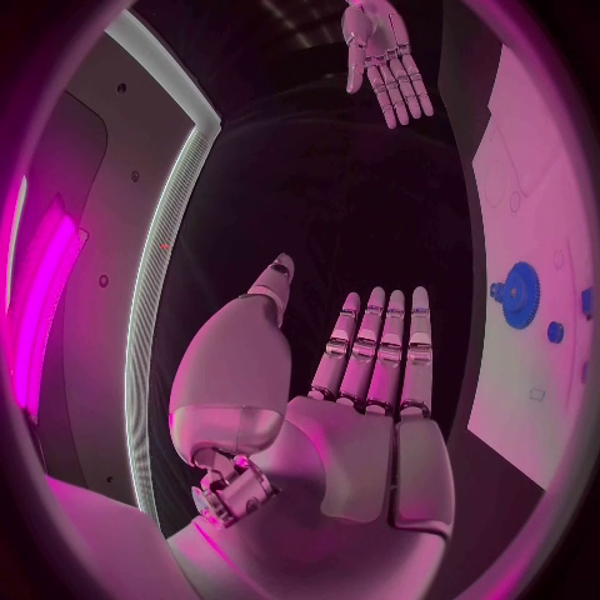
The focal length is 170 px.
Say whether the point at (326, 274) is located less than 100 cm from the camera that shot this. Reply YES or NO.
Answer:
YES
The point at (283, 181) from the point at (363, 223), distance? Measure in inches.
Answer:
15.8 in
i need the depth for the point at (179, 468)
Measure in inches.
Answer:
27.3 in
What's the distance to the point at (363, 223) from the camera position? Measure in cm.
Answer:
52.9 cm
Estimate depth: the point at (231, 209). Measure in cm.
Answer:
81.0 cm
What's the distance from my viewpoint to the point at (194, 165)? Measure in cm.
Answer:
106.2 cm
